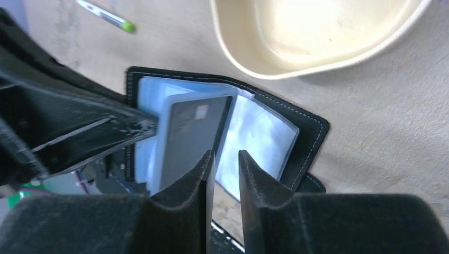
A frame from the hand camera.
Query: The dark grey credit card at [192, 132] — how far ahead of the fingertips along the approach axis?
Result: 0.022 metres.
Query: how much left or right till im lined up with the dark grey credit card at [192, 132]
Result: Left 0.024 metres.
